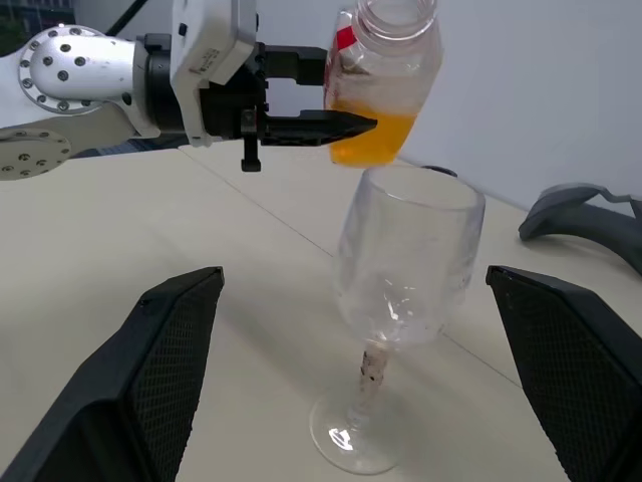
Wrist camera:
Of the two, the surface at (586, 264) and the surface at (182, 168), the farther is the surface at (182, 168).
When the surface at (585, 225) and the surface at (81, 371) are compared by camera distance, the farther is the surface at (585, 225).
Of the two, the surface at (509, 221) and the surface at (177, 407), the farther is the surface at (509, 221).
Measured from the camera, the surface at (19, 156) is 227 millimeters away.
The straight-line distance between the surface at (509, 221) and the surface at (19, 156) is 572 millimeters.
